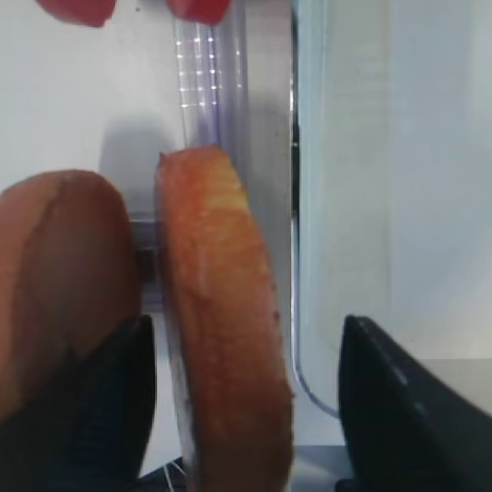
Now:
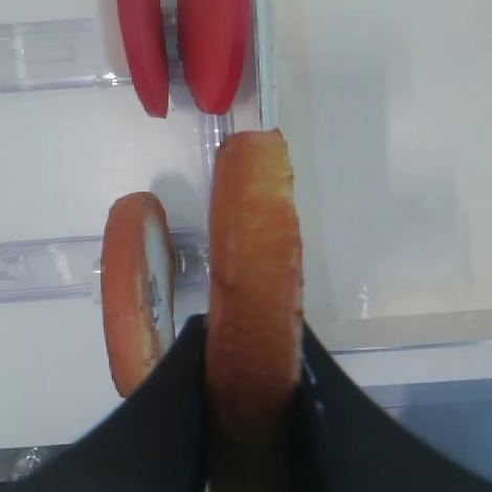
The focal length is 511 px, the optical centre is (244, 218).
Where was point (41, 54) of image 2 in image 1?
out of view
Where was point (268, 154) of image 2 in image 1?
moved
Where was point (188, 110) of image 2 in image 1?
[165, 13]
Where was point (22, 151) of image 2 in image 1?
out of view
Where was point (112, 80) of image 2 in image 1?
out of view
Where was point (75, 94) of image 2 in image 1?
out of view
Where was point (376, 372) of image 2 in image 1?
hidden
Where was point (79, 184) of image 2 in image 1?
out of view
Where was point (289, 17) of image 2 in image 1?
out of view
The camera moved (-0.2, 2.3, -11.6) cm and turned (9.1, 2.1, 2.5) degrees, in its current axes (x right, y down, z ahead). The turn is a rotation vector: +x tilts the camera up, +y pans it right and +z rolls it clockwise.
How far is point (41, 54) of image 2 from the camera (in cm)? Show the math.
In image 1: out of view, so can't triangulate
Depth by eye ≈ 27.2 cm
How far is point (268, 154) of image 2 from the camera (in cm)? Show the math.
In image 1: it moved, so can't triangulate
Depth by eye ≈ 9.5 cm
